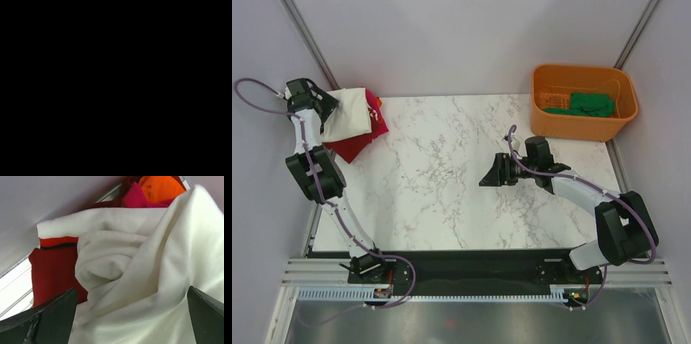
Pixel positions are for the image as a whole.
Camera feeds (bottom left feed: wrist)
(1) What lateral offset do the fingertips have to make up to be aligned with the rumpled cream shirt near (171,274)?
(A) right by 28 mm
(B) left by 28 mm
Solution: A
